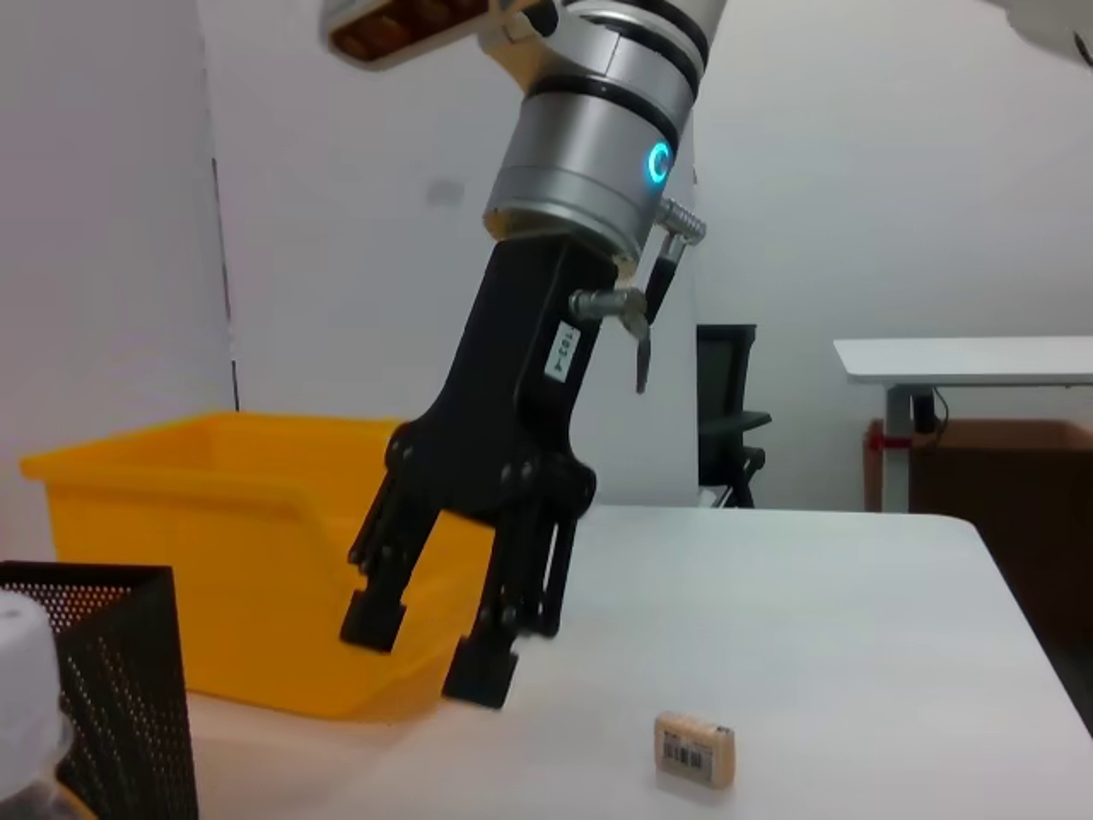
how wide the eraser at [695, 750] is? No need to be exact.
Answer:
Around 1 inch across.
